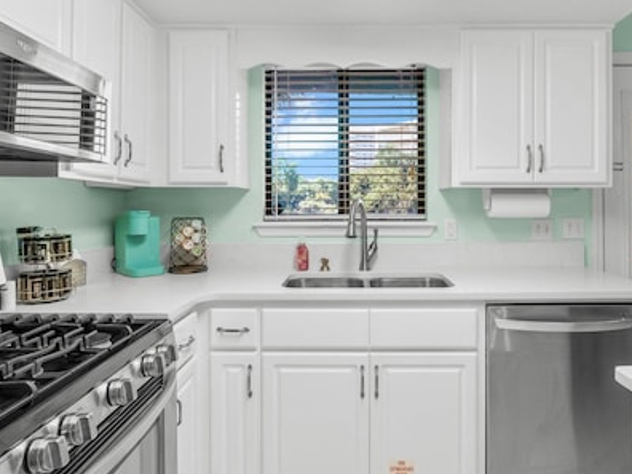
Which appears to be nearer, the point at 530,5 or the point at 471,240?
the point at 530,5

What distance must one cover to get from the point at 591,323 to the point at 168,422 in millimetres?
1616

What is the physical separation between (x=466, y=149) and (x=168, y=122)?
144cm

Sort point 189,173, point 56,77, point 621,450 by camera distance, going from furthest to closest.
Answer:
point 189,173 → point 621,450 → point 56,77

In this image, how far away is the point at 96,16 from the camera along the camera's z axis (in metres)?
2.07

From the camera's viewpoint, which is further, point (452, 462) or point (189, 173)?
point (189, 173)

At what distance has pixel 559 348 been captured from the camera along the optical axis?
222 centimetres

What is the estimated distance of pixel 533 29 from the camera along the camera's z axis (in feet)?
8.50

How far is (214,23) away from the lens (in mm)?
2668

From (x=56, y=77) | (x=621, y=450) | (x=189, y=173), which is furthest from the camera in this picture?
(x=189, y=173)

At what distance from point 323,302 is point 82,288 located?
99 centimetres

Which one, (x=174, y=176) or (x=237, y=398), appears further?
(x=174, y=176)

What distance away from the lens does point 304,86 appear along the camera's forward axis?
3.01 metres

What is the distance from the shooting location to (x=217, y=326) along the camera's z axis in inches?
90.1

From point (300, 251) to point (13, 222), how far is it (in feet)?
4.38

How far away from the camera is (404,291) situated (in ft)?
7.42

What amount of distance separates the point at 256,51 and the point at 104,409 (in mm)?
1923

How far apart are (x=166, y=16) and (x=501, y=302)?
1.95m

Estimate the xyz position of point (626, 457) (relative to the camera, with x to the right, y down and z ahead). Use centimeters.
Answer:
(124, 87, 223)

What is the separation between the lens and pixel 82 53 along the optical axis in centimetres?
196

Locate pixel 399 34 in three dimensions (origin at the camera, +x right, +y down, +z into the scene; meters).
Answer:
(0.41, -0.99, 2.68)

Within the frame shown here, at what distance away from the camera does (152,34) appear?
264cm

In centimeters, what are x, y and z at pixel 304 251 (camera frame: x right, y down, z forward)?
(-6, 7, 294)
